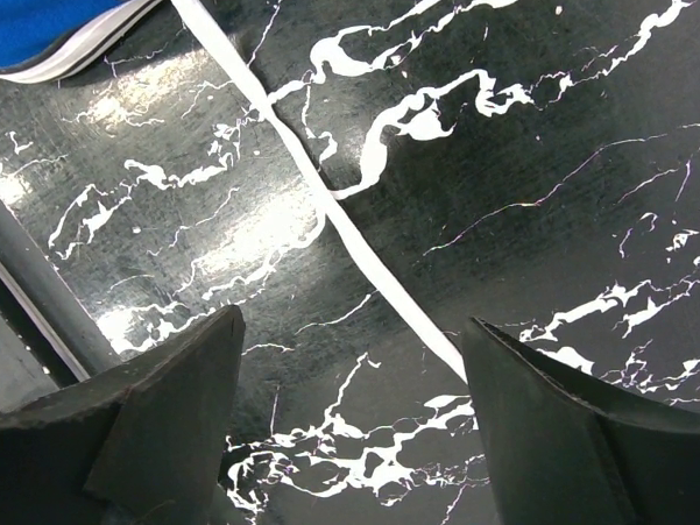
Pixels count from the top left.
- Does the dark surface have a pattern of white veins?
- Yes, it does.
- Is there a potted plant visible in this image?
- No, there is no potted plant in view.
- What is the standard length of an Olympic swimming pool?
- An Olympic swimming pool is 50 metres long.
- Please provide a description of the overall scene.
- A long white strip, resembling a lace or cord, runs diagonally across a glossy black surface with white marble-like veins. Two dark gripper fingers appear at the bottom, and part of a blue object with a white edge, resembling a shoe, is visible in the upper left corner. Bright reflections of light appear on the left side of the surface.
- Tell me the distance from the camera to the spot at <609, 199>.
- 201 millimeters.
- At what distance from the camera does the sneaker at <46, 23> appear?
- 165 millimeters.
